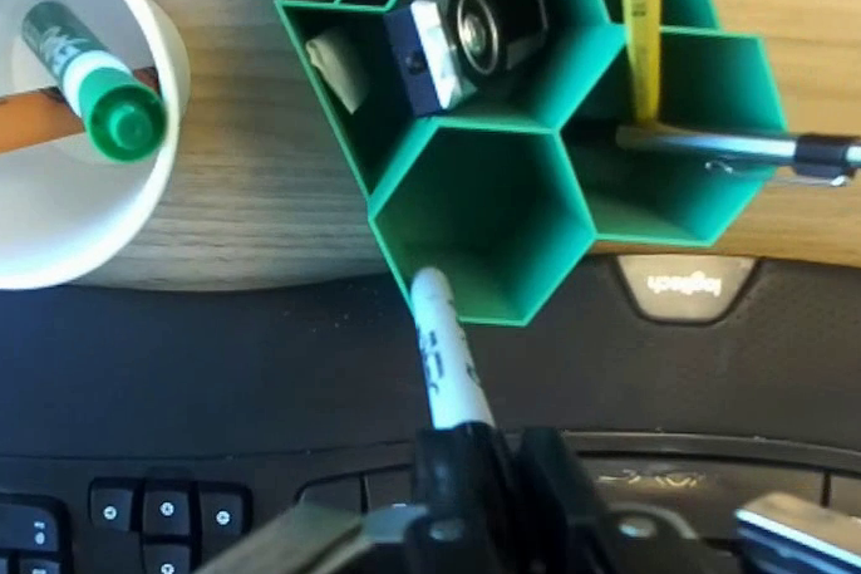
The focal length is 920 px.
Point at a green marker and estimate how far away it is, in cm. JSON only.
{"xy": [119, 107], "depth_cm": 20.8}
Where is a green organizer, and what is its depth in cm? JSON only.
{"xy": [500, 192], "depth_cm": 29.1}
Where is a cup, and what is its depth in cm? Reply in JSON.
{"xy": [14, 220], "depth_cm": 25.0}
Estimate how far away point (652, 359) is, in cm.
32.0
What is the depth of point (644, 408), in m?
0.322
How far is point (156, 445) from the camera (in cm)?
33.4
